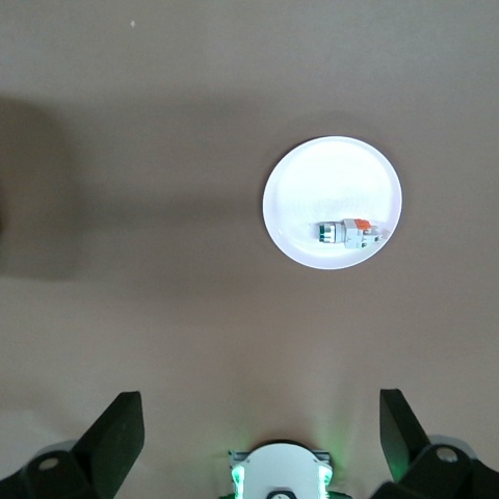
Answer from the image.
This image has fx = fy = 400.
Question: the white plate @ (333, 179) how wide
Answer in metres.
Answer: 0.186 metres

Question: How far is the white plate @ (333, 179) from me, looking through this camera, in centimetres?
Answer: 53.6 centimetres

